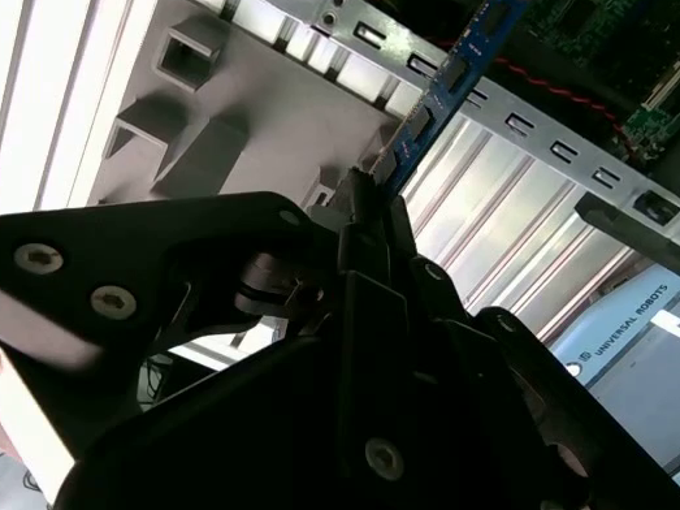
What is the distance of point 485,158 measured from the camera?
1.249 ft

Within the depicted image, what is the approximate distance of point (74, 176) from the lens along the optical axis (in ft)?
1.31

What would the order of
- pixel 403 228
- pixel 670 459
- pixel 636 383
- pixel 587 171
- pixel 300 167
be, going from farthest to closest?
pixel 670 459, pixel 636 383, pixel 300 167, pixel 587 171, pixel 403 228

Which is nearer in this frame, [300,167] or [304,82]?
[304,82]

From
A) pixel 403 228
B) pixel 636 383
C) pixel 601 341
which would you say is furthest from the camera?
pixel 636 383

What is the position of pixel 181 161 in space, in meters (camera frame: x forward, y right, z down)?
(0.289, -0.090, -0.053)

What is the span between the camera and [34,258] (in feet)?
0.24

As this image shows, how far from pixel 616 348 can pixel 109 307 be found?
1.484 feet

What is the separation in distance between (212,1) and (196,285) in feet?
0.95

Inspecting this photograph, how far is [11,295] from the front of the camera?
2.67 inches

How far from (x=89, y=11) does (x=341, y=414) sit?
36.2 cm

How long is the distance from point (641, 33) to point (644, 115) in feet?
0.23

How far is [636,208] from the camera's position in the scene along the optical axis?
21.4 centimetres

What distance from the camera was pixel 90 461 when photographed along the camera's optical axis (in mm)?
57

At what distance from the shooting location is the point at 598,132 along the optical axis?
210mm

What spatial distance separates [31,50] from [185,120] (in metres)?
0.11

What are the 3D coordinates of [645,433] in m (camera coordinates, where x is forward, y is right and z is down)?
(0.513, 0.302, 0.177)

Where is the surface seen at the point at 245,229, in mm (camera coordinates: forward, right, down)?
(103, -19, -5)

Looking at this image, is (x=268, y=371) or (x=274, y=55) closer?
(x=268, y=371)

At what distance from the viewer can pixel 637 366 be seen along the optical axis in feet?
1.50

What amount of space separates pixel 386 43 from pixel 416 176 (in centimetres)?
21.3

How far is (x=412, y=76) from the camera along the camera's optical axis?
0.19 metres

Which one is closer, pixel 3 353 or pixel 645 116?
pixel 3 353
